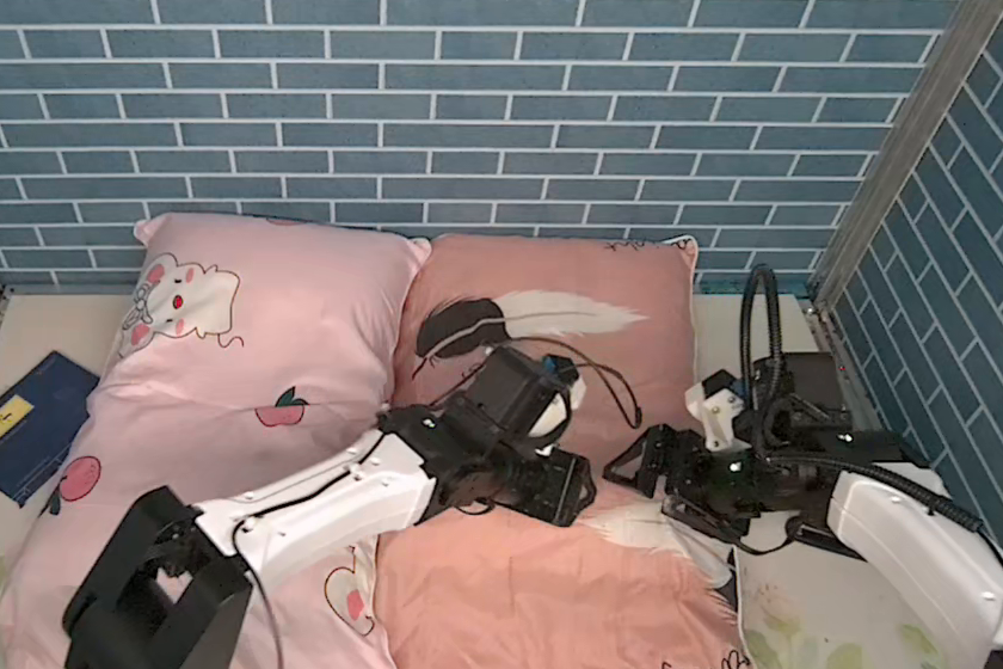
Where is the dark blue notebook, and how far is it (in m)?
(22, 442), 1.061 m
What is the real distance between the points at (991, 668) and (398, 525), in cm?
35.5
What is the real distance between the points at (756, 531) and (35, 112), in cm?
94.1
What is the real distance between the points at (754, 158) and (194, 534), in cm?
89.4
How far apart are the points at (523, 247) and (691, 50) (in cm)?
31.5
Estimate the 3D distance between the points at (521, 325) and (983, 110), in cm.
55.0
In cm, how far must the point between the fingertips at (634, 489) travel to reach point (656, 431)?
9.9
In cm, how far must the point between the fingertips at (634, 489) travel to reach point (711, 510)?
10.4
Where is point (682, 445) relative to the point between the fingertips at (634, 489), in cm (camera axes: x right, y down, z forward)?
1.4, -5.3, -9.7
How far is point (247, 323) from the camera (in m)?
1.029
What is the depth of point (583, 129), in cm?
107.1
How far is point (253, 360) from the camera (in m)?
1.013
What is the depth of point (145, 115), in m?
1.057
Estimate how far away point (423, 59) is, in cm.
100.0
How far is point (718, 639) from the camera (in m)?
0.863
